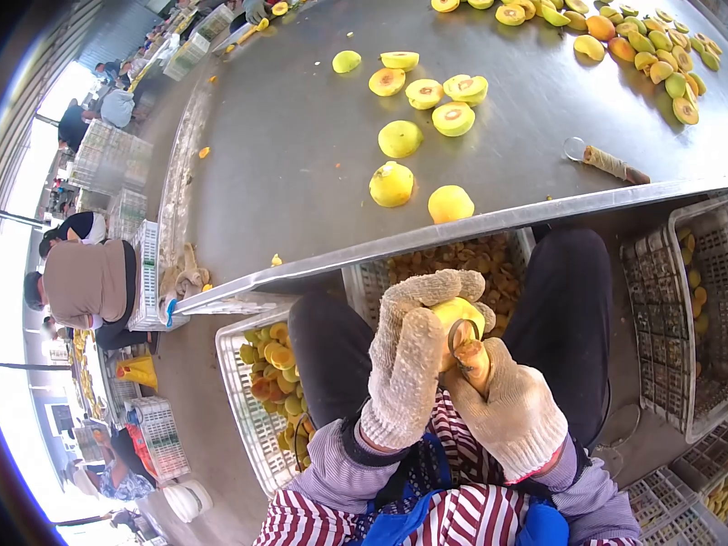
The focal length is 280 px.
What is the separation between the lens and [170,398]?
130.2 cm

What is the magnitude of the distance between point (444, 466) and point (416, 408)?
0.479ft

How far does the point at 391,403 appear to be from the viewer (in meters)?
0.178

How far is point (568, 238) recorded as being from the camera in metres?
0.246

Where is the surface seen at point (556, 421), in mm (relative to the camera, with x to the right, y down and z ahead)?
(151, 122, 162)

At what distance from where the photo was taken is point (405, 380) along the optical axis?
16.9cm

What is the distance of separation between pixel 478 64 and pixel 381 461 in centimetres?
59.0

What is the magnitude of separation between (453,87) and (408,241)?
0.836 ft

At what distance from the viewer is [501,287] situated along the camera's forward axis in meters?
0.625

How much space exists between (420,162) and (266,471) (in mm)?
875

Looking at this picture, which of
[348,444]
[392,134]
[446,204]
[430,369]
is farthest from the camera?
[392,134]

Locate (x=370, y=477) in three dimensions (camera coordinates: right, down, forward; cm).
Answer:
(0.0, 19.9, 21.9)

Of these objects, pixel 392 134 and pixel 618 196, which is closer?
pixel 618 196

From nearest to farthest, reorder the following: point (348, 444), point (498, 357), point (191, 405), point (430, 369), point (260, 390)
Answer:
point (430, 369), point (498, 357), point (348, 444), point (260, 390), point (191, 405)

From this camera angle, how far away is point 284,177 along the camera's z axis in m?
0.487

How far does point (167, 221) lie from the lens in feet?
2.172

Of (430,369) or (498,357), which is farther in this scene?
(498,357)

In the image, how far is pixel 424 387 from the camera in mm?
166

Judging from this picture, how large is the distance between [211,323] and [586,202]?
134.6 cm

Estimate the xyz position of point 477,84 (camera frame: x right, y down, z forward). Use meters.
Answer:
(0.156, -0.281, 0.318)

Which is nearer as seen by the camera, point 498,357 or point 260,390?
point 498,357

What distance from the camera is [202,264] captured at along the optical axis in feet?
1.879

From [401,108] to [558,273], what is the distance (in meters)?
0.358
